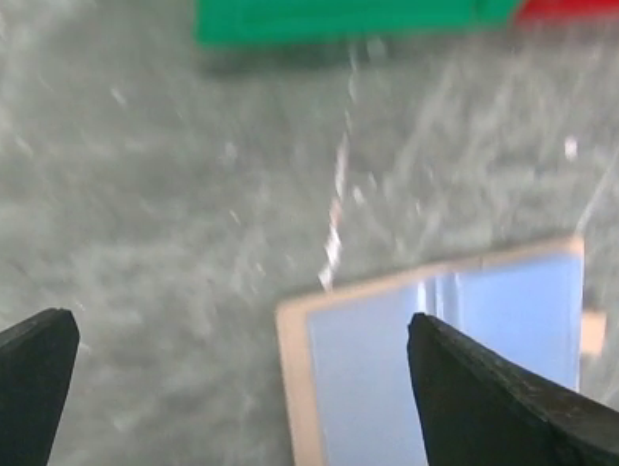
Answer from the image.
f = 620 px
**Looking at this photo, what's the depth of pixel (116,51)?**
That's 22.2 cm.

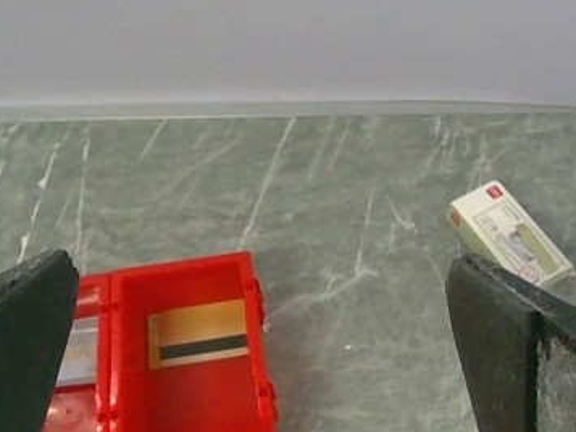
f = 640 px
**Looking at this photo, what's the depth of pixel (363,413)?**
That's 54.4 cm.

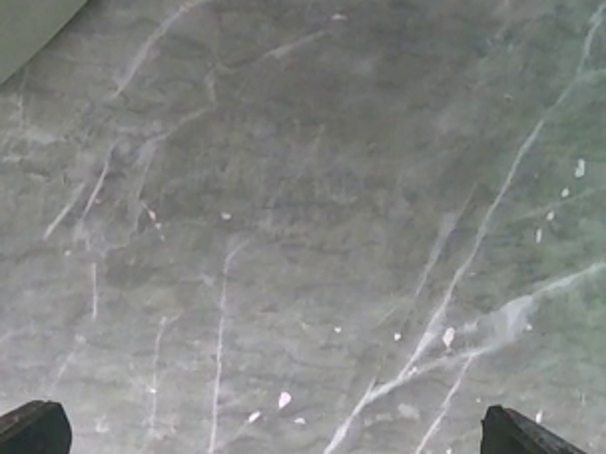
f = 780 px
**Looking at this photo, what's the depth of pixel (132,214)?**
That's 28.8 cm.

